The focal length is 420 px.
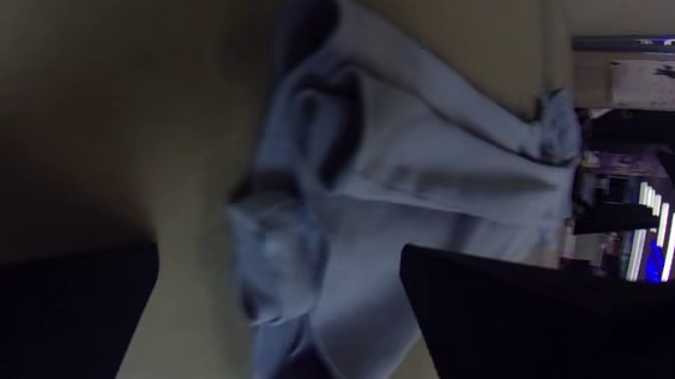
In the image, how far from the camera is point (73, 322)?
60mm

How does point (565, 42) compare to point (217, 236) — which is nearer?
point (217, 236)

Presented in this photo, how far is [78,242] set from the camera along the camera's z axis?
0.09 meters

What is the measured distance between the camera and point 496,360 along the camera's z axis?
0.07m

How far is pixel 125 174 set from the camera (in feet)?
0.34

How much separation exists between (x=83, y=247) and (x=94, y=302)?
0.04 metres

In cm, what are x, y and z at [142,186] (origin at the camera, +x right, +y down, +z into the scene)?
(-5.5, 0.0, 10.8)

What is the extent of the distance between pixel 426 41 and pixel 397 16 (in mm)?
35

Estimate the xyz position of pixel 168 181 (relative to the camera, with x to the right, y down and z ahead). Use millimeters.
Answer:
(-49, -2, 115)

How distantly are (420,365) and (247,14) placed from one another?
0.884ft

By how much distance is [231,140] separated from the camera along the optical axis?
13.0cm

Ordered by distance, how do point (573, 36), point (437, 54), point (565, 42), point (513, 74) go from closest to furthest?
point (437, 54)
point (513, 74)
point (565, 42)
point (573, 36)

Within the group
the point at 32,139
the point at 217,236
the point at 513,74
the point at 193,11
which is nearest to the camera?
the point at 32,139

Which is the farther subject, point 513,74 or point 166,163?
point 513,74

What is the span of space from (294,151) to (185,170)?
37 mm

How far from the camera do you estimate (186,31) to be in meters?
0.11

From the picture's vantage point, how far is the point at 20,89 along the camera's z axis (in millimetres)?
76

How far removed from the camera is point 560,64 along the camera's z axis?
2.189 feet

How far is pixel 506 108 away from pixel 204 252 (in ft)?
1.11

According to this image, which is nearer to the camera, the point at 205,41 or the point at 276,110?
the point at 205,41

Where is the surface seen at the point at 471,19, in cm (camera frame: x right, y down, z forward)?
(10.7, -12.6, 28.8)

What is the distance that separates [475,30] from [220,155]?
249 millimetres

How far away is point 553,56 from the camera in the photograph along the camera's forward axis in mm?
598
